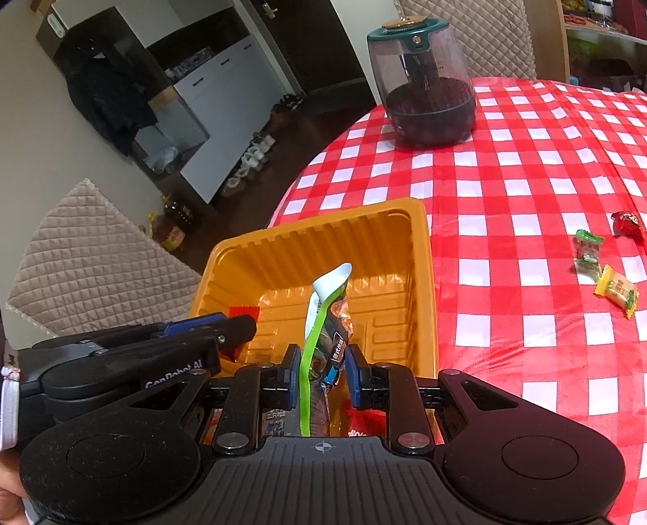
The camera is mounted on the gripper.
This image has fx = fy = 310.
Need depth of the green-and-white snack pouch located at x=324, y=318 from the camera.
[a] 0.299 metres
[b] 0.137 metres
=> [b]
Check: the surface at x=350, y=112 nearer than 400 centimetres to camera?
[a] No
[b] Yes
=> [b]
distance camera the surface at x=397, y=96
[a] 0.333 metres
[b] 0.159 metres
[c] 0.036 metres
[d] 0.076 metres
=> [a]
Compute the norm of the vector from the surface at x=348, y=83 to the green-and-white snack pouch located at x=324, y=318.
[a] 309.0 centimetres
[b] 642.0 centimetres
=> [a]
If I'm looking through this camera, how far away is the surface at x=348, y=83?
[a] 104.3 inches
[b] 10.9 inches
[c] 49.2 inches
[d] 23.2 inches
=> [a]
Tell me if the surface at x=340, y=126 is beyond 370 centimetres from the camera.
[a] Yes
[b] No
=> [b]
